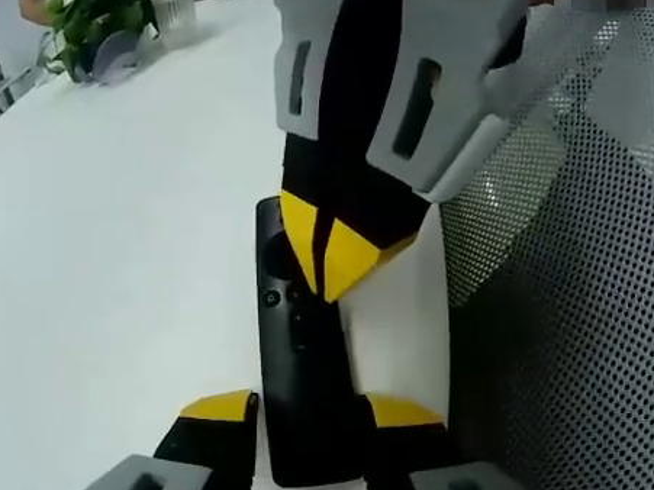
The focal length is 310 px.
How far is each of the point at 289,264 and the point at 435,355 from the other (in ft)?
0.283

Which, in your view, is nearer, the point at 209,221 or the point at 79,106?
the point at 209,221

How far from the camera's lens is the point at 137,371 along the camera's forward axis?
4.86 inches

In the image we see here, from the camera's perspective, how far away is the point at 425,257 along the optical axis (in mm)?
166

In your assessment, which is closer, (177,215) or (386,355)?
(386,355)

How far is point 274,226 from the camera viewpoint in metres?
0.165

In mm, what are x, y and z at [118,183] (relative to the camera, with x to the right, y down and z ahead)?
(-161, -47, 194)

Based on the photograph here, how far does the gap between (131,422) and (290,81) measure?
169mm

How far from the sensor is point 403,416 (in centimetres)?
8.6

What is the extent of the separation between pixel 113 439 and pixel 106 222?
0.144 meters

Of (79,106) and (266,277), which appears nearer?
(266,277)

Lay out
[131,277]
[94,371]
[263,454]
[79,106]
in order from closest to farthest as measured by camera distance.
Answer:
[263,454]
[94,371]
[131,277]
[79,106]

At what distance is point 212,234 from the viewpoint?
17.0 centimetres

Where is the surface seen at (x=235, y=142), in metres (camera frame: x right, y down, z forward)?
(-0.069, -0.078, 0.217)

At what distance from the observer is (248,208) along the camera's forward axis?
0.182 m

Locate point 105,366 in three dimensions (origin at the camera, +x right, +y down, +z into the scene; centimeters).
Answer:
(-11.6, 6.6, 12.2)

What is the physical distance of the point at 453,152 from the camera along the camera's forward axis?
0.073 metres

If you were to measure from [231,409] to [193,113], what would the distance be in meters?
0.252

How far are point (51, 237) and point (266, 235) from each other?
0.180 m

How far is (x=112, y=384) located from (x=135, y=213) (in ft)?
0.373

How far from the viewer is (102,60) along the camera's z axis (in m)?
0.346

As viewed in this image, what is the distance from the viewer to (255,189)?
19.1 centimetres

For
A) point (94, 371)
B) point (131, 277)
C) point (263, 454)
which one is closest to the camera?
point (263, 454)
